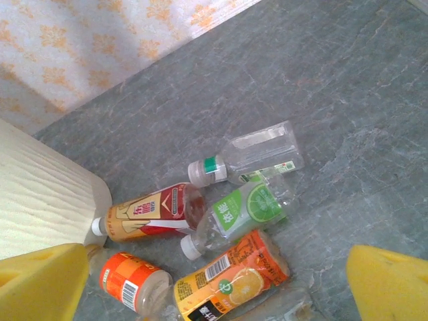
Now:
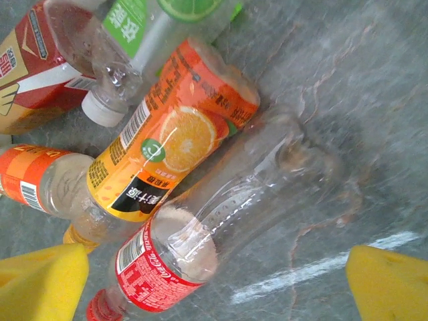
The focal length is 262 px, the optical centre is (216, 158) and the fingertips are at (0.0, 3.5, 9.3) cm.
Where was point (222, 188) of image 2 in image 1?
out of view
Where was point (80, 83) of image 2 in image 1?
[184, 230]
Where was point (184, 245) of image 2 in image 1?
out of view
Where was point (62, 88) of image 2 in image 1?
[173, 230]
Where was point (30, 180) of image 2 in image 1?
[134, 282]
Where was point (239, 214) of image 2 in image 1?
out of view
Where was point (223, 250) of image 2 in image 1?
out of view
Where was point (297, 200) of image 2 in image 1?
out of view
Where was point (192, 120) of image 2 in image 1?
[253, 276]
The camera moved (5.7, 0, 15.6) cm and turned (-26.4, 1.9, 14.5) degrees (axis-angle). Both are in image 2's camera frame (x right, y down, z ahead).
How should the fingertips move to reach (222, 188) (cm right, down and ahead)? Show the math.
Match in image 1: out of view, so can't triangulate
Estimated depth ≈ 15.7 cm
Right of the camera = (x - centre x) * depth / focal length = (222 - 216) * 15.7 / 262 = 0.4 cm
Down from the camera = (y - centre y) * depth / focal length = (188 - 158) * 15.7 / 262 = 1.8 cm
Offset = (right, down, depth) - fingertips = (0.4, 1.8, 15.7) - (0.0, 3.5, 9.3) = (0.4, -1.7, 6.4) cm
Would closing now pinch that exact spot? no
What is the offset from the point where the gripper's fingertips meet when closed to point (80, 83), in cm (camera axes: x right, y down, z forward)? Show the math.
Match in image 1: (184, 230)
Lens distortion: small
Corrected for the turn = (184, 230) rotated by (26.4, -1.9, -14.5) degrees = (179, 115)
Shift in x = 179 - 80 = 99 px
Pixels from centre = 179 - 216 = -37 px
Depth = (focal length * move right - pixels from centre * move ahead) / shift = (262 * 5.7 - (-37) * 15.6) / 99 = (1493.4 - (-577.2)) / 99 = 2070.6 / 99 = 20.9 cm
Right of the camera ≈ -11.0 cm
Down from the camera ≈ -6.0 cm
Offset = (right, down, depth) - fingertips = (-11.0, -6.0, 20.9) - (0.0, 3.5, 9.3) = (-11.0, -9.5, 11.6) cm
Would closing now pinch that exact spot? no
